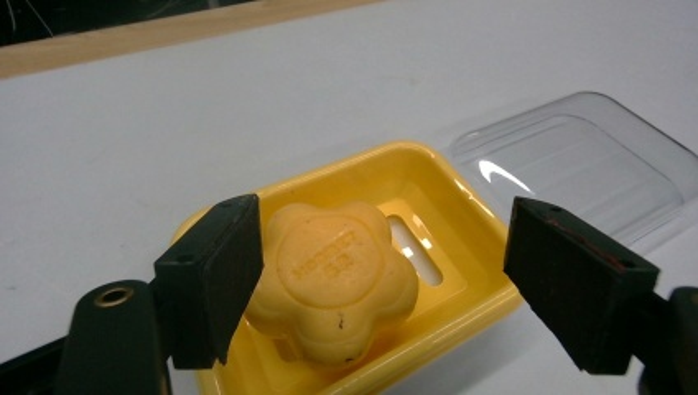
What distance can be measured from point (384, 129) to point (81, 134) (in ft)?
0.630

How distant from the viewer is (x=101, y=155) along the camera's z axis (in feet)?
0.699

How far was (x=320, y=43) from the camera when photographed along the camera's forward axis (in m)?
0.296

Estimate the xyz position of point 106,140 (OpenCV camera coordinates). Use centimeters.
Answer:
(-15.1, -3.6, 22.1)

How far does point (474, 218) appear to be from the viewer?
0.520 feet

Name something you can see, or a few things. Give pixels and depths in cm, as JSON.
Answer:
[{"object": "flower-shaped yellow soap", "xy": [333, 278], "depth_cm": 12.3}, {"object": "glossy yellow plastic soap dish", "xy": [460, 226], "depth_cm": 16.7}]

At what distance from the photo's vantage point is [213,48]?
0.285 metres

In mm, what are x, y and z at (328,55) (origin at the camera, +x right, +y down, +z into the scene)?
(-17, -115, 287)

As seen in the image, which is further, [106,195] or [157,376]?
[106,195]

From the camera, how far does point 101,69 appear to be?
26.3 cm

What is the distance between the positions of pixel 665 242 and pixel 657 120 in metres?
0.112

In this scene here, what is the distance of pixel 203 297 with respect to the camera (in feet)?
0.214

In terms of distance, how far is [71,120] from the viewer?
0.230 meters

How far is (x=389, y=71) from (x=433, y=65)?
0.038 m

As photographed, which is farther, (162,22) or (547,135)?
(162,22)

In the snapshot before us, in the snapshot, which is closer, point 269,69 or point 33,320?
point 33,320

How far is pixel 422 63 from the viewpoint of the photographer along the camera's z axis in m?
0.285
